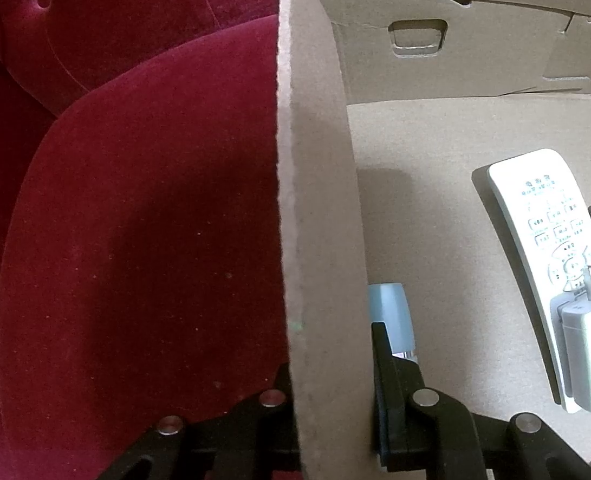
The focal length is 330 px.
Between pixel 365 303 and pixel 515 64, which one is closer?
pixel 365 303

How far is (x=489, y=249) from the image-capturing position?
15.0 centimetres

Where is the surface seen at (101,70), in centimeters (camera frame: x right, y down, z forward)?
(-22.7, -18.9, 29.7)

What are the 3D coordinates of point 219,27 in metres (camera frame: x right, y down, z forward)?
(-0.082, -0.208, 0.277)

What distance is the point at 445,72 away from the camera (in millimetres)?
160

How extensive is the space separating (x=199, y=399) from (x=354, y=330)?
13.6 centimetres

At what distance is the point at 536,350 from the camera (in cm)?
12.8

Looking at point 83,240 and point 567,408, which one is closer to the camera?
point 567,408

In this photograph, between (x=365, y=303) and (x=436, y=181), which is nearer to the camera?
(x=365, y=303)

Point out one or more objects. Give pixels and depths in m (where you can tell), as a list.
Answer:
- open brown cardboard box (318,177): 0.074 m
- pale-blue cylinder (391,315)
- white remote control (540,226): 0.124 m

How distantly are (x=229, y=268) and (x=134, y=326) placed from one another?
0.08m

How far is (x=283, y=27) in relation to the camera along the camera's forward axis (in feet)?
0.25

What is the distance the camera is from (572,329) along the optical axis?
99 millimetres

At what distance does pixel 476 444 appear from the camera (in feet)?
0.18

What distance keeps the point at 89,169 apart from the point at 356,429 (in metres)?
0.30

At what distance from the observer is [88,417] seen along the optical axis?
0.18 m

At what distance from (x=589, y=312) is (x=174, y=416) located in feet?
0.48

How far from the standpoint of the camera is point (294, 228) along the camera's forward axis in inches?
2.35
